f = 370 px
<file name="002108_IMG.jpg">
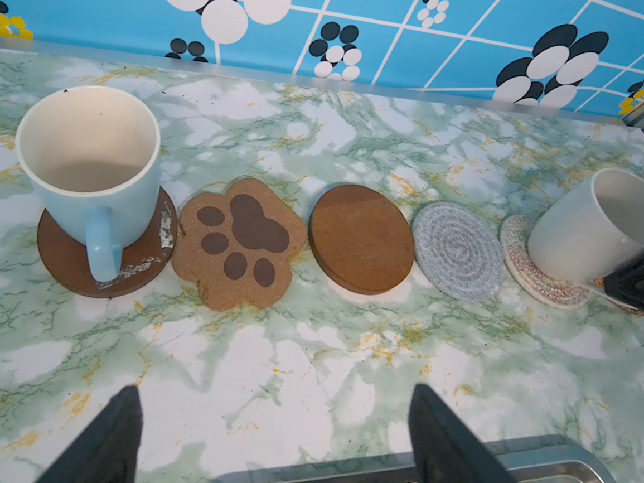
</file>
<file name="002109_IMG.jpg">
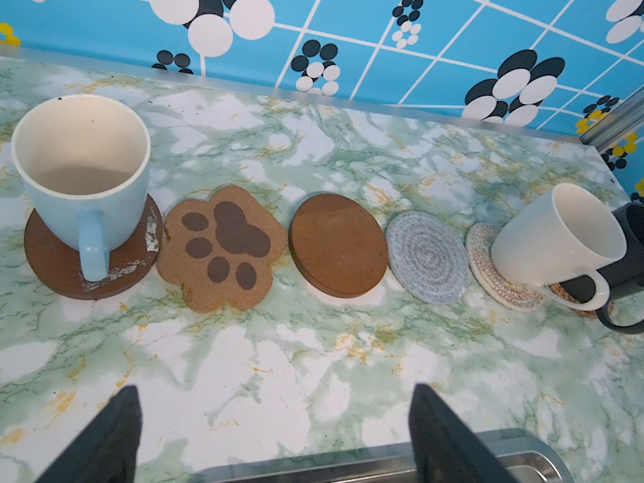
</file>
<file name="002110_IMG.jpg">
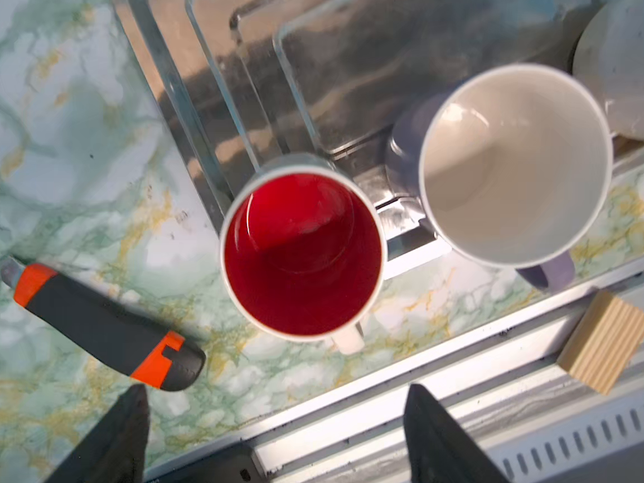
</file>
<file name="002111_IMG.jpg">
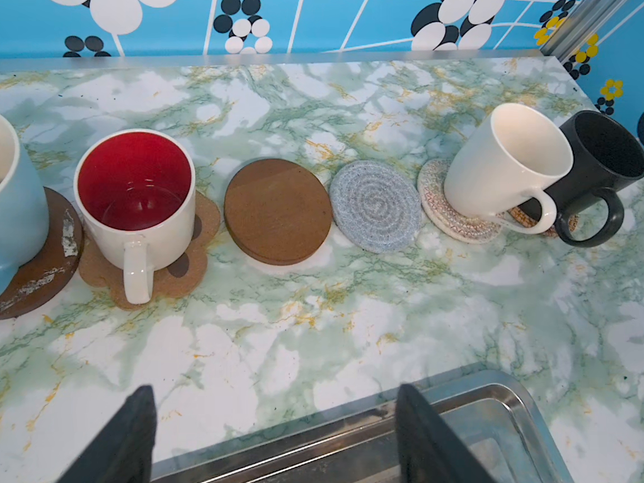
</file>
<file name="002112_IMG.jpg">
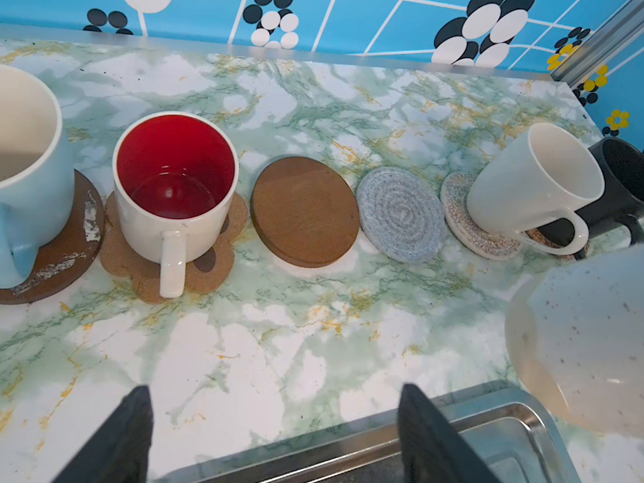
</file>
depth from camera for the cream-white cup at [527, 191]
Roughly 14.9 inches
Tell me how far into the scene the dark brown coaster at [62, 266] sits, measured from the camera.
Roughly 10.4 inches
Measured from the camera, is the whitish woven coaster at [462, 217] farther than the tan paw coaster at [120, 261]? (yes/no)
Yes
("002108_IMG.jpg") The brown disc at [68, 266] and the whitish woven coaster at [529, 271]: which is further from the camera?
The whitish woven coaster
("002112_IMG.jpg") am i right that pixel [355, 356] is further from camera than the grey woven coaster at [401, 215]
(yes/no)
No
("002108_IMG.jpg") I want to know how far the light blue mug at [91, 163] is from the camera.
Roughly 10.5 inches
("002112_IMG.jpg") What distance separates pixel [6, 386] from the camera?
Roughly 9.3 inches
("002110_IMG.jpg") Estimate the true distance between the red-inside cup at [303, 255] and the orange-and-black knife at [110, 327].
Roughly 5.8 inches
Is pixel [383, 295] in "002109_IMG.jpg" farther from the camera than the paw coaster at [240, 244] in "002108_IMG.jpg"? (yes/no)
Yes
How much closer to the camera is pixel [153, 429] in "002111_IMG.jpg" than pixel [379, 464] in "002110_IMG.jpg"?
8.8 inches
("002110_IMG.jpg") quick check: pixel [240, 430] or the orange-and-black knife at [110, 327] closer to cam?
The orange-and-black knife at [110, 327]
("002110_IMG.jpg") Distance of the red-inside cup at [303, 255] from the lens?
Roughly 10.7 inches
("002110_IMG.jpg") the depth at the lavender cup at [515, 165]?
Roughly 9.6 inches
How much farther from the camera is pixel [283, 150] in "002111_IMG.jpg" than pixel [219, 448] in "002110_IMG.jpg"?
4.3 inches
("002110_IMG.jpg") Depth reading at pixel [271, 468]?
Roughly 12.4 inches
